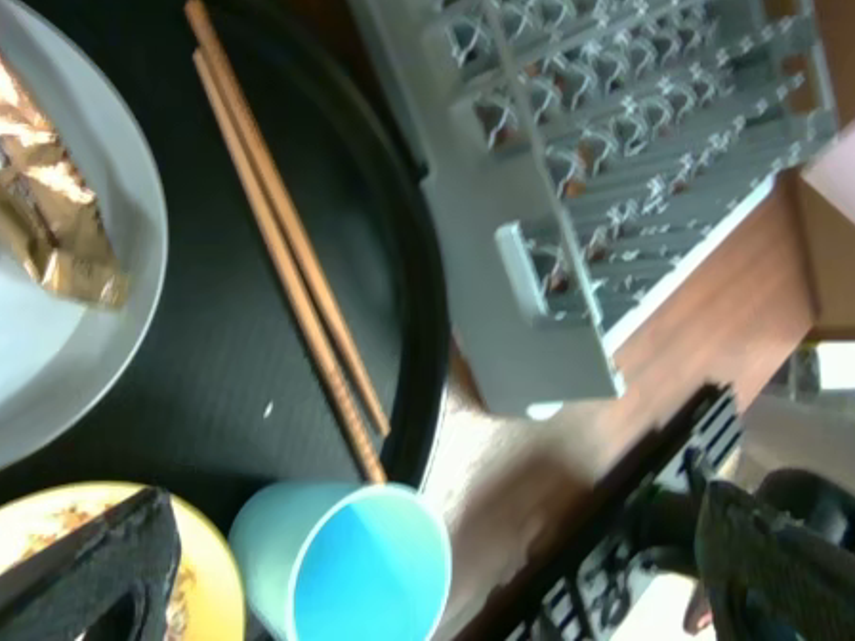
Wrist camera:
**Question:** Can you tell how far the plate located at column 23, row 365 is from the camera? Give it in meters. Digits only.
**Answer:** 0.241

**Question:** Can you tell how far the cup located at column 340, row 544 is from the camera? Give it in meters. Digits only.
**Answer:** 0.291

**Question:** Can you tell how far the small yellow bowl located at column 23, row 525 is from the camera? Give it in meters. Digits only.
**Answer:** 0.216

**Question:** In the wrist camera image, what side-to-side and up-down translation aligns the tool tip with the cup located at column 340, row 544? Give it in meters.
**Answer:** left by 0.047; down by 0.160

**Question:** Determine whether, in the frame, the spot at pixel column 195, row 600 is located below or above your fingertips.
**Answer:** below

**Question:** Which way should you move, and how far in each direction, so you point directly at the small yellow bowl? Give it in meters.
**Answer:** left by 0.147; down by 0.094

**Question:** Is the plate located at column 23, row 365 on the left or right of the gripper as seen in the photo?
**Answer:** left

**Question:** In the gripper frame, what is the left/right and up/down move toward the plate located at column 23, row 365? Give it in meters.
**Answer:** left by 0.163; down by 0.057

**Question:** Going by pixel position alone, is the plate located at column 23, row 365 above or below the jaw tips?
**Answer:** above

